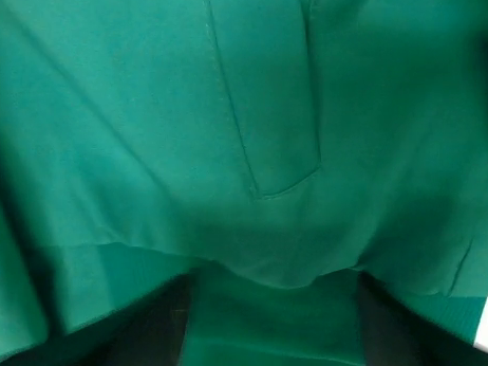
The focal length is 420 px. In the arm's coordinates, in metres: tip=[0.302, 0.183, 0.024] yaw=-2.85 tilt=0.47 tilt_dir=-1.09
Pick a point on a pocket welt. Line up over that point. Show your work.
Pocket welt: at (270, 116)
Spot straight below the gripper: (275, 279)
Offset right in the picture: about -0.001 m
Offset up in the picture: about 0.058 m
Picture right, in the arm's axes = (cos(yaw), sin(yaw)) = (cos(-2.85), sin(-2.85)) = (-0.958, -0.287)
Picture up, in the arm's axes = (-sin(yaw), cos(yaw)) = (0.287, -0.958)
Move = offset right * picture right + offset up * picture up = -0.001 * (-0.958, -0.287) + 0.058 * (0.287, -0.958) = (0.018, -0.055) m
New position = tip + move = (0.302, 0.183) + (0.018, -0.055) = (0.320, 0.128) m
Length of the move = sqrt(0.018^2 + (-0.055)^2) = 0.058 m
Lined up to begin with (within 0.02 m)? 0.058 >= 0.02, so no
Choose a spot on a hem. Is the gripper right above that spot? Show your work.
Hem: at (270, 345)
Spot straight below the gripper: (275, 279)
Offset right in the picture: about -0.002 m
Offset up in the picture: about -0.029 m
Picture right, in the arm's axes = (cos(yaw), sin(yaw)) = (cos(-2.85), sin(-2.85)) = (-0.958, -0.287)
Picture up, in the arm's axes = (-sin(yaw), cos(yaw)) = (0.287, -0.958)
Move = offset right * picture right + offset up * picture up = -0.002 * (-0.958, -0.287) + (-0.029) * (0.287, -0.958) = (-0.006, 0.028) m
New position = tip + move = (0.302, 0.183) + (-0.006, 0.028) = (0.296, 0.211) m
Length of the move = sqrt((-0.006)^2 + 0.028^2) = 0.029 m
Lined up (within 0.02 m)? 0.029 >= 0.02, so no
